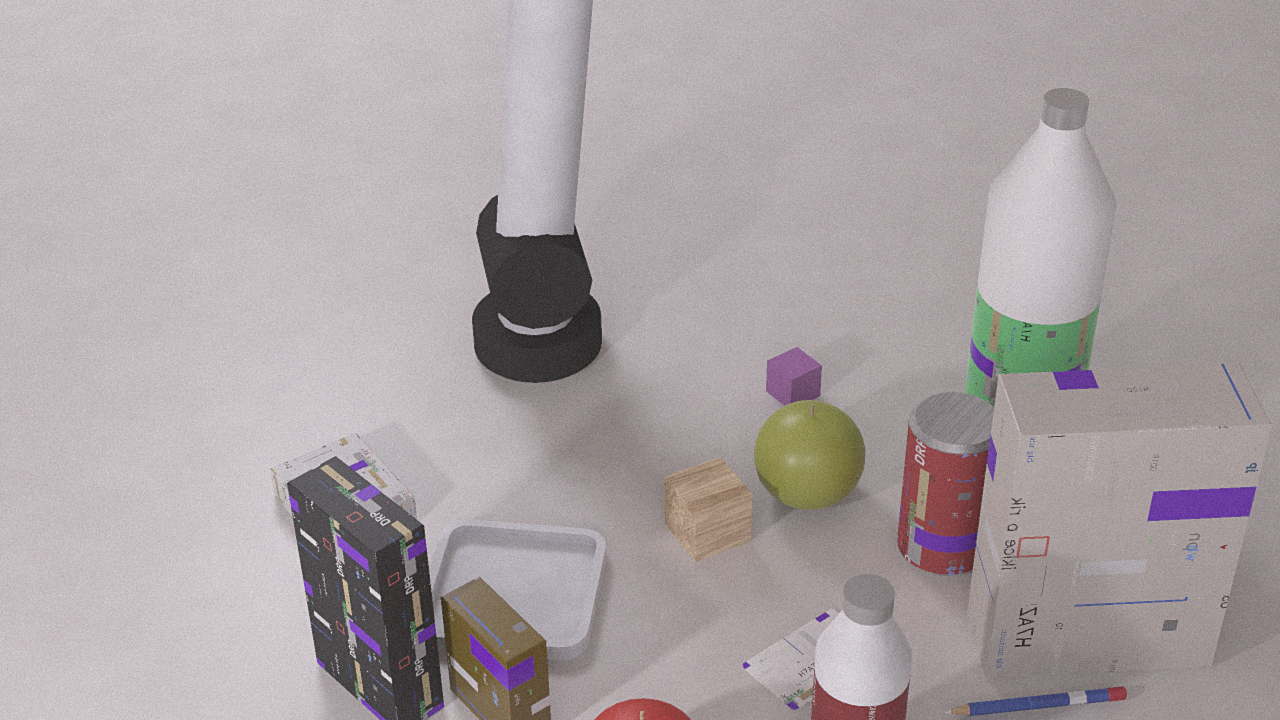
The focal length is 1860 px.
1. Let me know the depth of the spot at <913, 400>. Answer in a sentence.
I'd estimate 1.49 meters.
2. the depth at the block at <708, 509>? Tell me briefly.
1.32 meters from the camera.
3. How far away does the can at <944, 482> sit from the point where this was shot? Answer in a sentence.
It's 1.27 meters away.
4. Which one is more in the foreground, the spot at <914, 626> or the spot at <790, 250>? Answer in a sentence.
The spot at <914, 626> is closer.
